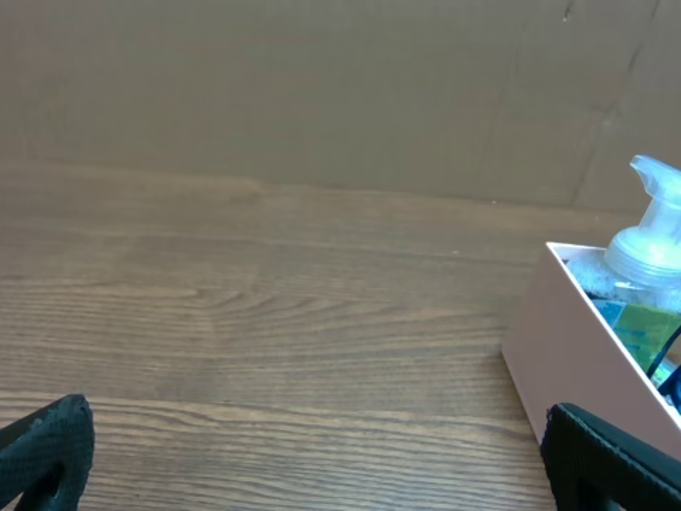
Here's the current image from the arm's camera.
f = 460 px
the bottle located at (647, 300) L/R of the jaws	right
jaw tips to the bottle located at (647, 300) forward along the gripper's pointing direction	17 centimetres
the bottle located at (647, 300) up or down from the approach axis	down
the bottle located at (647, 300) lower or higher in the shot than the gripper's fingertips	higher
